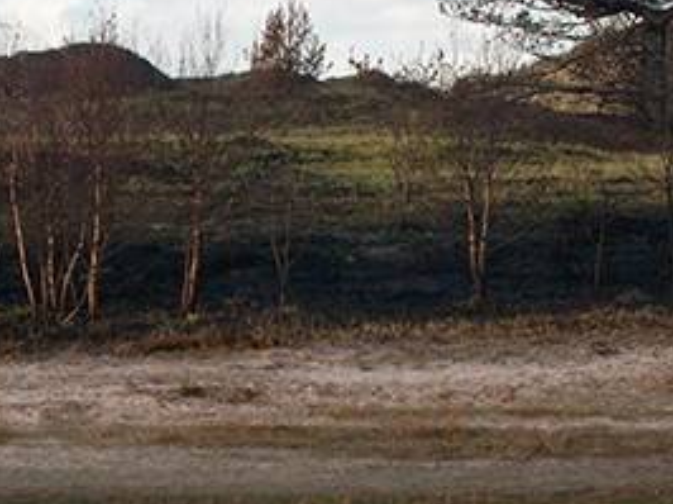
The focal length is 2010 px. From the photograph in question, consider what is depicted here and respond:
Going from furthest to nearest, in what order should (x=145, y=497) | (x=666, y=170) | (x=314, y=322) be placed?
(x=666, y=170) → (x=314, y=322) → (x=145, y=497)

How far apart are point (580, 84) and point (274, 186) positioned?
458 inches

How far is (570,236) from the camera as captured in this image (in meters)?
42.3

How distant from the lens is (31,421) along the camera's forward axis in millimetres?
31641

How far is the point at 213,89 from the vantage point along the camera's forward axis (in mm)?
47567

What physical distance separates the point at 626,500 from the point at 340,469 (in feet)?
14.1

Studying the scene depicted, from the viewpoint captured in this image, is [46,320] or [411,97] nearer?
[46,320]

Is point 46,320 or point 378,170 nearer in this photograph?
point 46,320

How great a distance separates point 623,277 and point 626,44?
15190 millimetres

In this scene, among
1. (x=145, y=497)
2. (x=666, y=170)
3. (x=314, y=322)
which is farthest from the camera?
(x=666, y=170)

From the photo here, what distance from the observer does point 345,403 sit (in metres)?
31.7

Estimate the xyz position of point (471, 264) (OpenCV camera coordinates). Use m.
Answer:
(2.72, 0.26, 40.44)

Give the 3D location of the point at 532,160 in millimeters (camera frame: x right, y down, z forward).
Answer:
(4544, -2108, 46811)

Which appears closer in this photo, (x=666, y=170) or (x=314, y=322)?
(x=314, y=322)

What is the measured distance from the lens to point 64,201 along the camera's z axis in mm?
40498

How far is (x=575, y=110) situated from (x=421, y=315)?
653 inches

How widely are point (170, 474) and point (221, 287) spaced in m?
11.6

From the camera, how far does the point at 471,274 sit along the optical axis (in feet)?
132

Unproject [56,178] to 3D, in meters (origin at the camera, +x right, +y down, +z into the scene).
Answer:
(-5.71, -1.50, 40.88)

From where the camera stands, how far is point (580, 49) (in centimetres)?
5397

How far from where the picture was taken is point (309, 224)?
143ft

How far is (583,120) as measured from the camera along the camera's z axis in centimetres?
5126

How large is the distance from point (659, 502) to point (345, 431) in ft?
18.4
